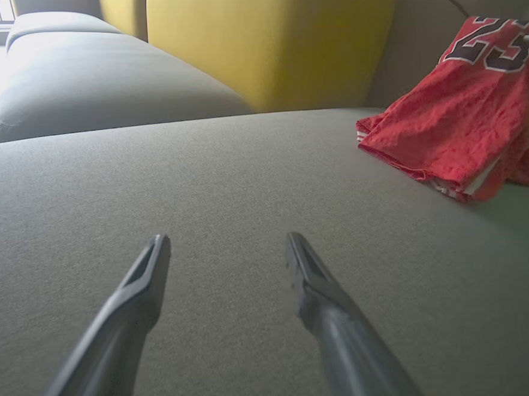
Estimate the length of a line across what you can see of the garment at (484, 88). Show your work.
Physical size ≈ 20.7 cm
Edges: (432, 181), (522, 21)
Size in pixels = √((522 − 432)² + (181 − 21)²) = 184 px
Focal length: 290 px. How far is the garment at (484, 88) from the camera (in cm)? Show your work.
Depth = focal length × physical size / size in pixels = 290 × 20.7 / 184 = 32.6 cm
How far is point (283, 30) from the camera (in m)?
0.663
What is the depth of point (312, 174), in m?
0.335
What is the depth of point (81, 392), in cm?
5.2
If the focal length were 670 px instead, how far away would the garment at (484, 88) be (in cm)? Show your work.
Depth = focal length × physical size / size in pixels = 670 × 20.7 / 184 = 75.4 cm
